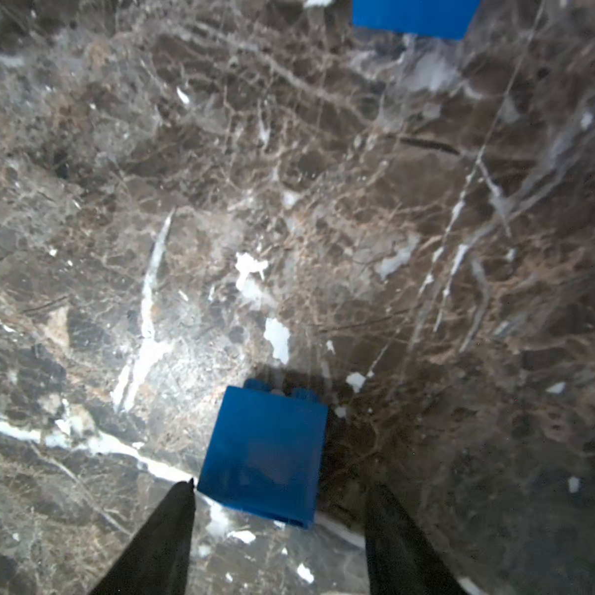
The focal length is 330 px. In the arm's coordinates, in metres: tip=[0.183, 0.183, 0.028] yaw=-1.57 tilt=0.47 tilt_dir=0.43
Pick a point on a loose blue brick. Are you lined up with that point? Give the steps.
Loose blue brick: at (263, 456)
Spot straight below the gripper: (277, 496)
Offset right in the image ≈ -0.004 m
Offset up in the image ≈ 0.012 m
Image right, in the arm's axes = (cos(yaw), sin(yaw)) = (cos(-1.57), sin(-1.57)) = (0.001, -1.000)
Image up, in the arm's axes = (-sin(yaw), cos(yaw)) = (1.000, 0.001)
Move = offset right × image right + offset up × image up = -0.004 × (0.001, -1.000) + 0.012 × (1.000, 0.001) = (0.012, 0.004) m
Goal = tip + move = (0.183, 0.183) + (0.012, 0.004) = (0.195, 0.187) m
Distance to move = √(0.012² + 0.004²) = 0.013 m
Lined up (within 0.02 m)? 0.013 < 0.02, so yes
